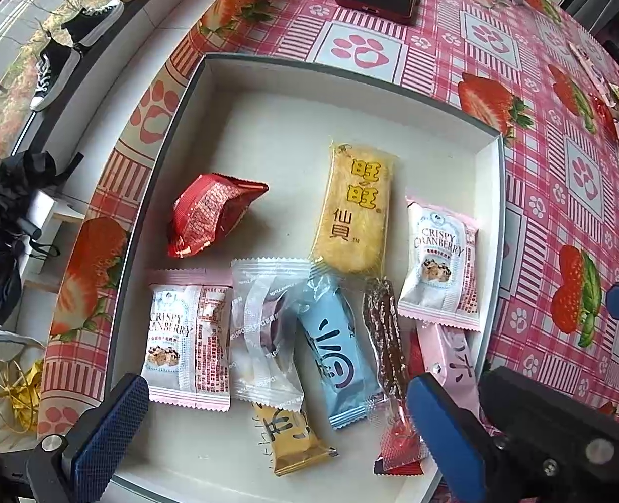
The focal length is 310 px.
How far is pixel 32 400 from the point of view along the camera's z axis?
540 mm

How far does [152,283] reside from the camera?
0.539 feet

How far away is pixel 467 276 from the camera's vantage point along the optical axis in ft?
0.52

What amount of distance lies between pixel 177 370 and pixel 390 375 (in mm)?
114

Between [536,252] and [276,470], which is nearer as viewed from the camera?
[276,470]

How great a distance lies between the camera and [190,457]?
158mm

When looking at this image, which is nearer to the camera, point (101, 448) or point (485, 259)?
point (101, 448)

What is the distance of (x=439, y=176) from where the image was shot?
0.20 m

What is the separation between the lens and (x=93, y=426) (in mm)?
58

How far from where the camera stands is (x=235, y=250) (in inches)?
7.06

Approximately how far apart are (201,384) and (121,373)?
5.3 cm

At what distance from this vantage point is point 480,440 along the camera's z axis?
0.06m

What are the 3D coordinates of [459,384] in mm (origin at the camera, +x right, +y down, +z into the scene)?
(79, 65, 135)

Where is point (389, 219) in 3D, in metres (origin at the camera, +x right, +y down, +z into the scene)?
(0.050, -0.020, 0.188)

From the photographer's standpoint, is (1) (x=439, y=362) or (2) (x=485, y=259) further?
(2) (x=485, y=259)

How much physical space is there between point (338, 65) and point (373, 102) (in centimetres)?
5.4
